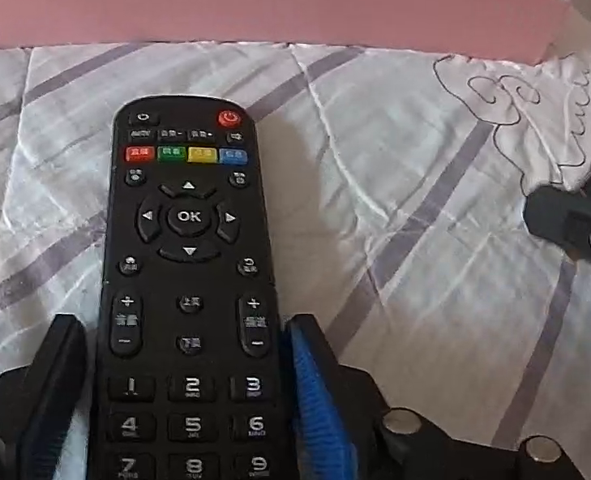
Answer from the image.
### How far is the surface at x=556, y=292 from me, looking through this camera? I need it in centimeters.
15.9

### How far does the camera sit from the surface at x=110, y=387? I need it in centimeters.
9.6

### Check whether the distance from the camera to the surface at x=208, y=435 is below 20 centimeters. True or false?
True

